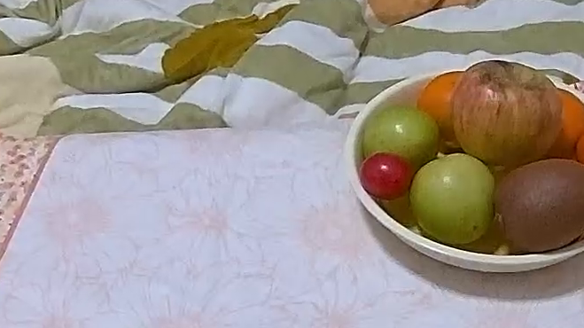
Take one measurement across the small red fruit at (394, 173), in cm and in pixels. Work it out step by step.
Actual size ≈ 3.3 cm
Edge pixels: (362, 184), (412, 167)
Size in the image = √((412 - 362)² + (184 - 167)²) = 53 px
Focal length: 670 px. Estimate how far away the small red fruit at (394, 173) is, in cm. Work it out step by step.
Distance = focal length · actual size / size in the image = 670 · 3.3 / 53 = 41.7 cm
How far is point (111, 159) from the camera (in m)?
0.499
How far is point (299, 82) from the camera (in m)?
0.824
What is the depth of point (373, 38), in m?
0.965
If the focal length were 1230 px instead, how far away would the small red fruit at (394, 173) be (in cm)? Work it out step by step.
Distance = focal length · actual size / size in the image = 1230 · 3.3 / 53 = 76.6 cm
